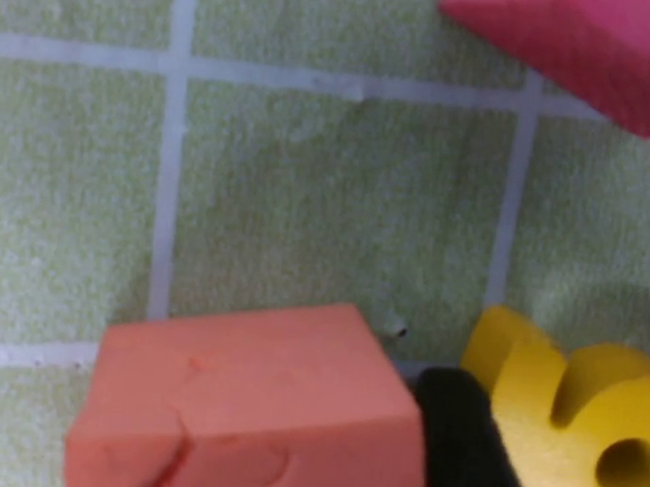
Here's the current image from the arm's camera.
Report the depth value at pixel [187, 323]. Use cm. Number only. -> 11.3
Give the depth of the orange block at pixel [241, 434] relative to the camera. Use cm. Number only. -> 8.6
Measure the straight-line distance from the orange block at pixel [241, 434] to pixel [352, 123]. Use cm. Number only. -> 5.1
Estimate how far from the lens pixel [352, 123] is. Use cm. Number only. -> 11.8
